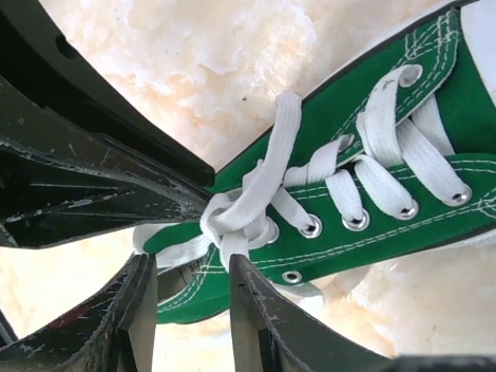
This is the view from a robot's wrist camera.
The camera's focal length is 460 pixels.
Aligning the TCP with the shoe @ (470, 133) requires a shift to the right.
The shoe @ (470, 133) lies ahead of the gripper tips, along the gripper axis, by 0.035 m.
